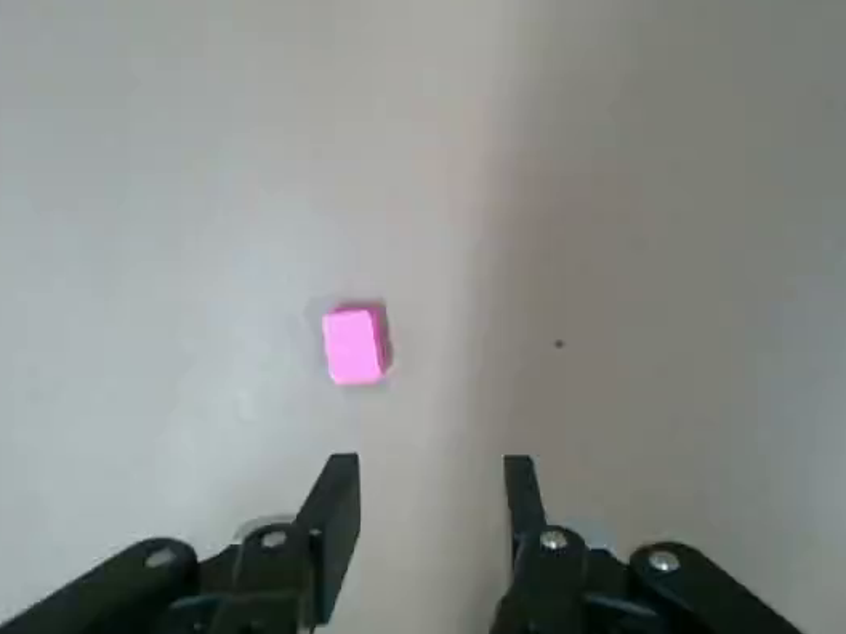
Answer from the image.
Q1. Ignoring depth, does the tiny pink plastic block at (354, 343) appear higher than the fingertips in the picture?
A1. Yes

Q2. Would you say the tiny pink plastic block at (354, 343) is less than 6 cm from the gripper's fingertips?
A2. No

